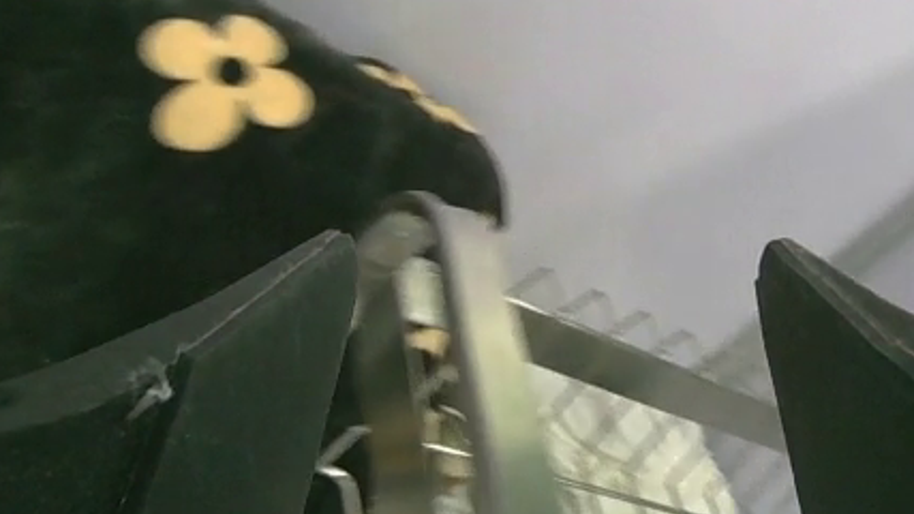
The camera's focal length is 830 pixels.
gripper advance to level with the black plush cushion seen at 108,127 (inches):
8.2
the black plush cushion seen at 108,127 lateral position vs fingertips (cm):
left: 24.0
